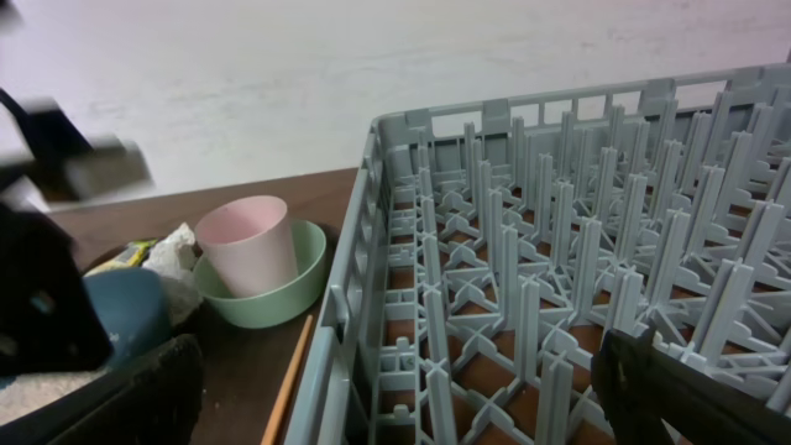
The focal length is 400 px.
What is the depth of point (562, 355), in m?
0.259
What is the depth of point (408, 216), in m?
0.448
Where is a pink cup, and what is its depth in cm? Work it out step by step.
Position in the image: (262, 255)
Edge pixels: (209, 260), (289, 233)
Size in the image = √((289 − 209)² + (260 − 233)²) = 84 px
Real size ≈ 6.5 cm
Depth = focal length × real size ÷ size in the image = 400 × 6.5 ÷ 84 = 31.0 cm
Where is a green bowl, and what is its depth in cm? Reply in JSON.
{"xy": [262, 310], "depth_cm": 31.6}
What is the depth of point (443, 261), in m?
0.386
